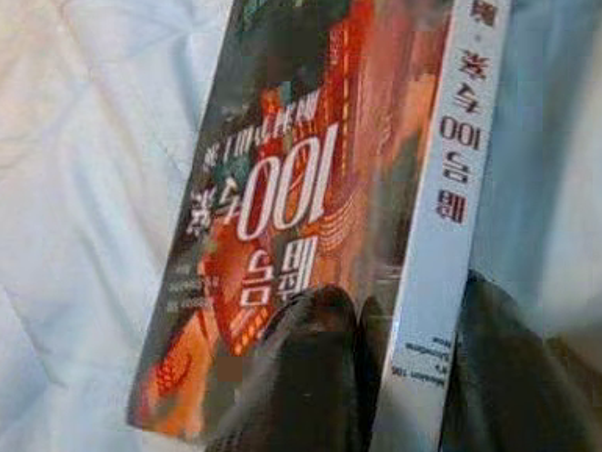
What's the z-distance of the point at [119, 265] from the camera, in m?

0.222 m

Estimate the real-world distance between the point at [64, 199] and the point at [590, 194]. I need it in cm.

18.8 cm

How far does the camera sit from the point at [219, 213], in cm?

19.7 cm

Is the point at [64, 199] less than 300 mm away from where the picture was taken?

Yes

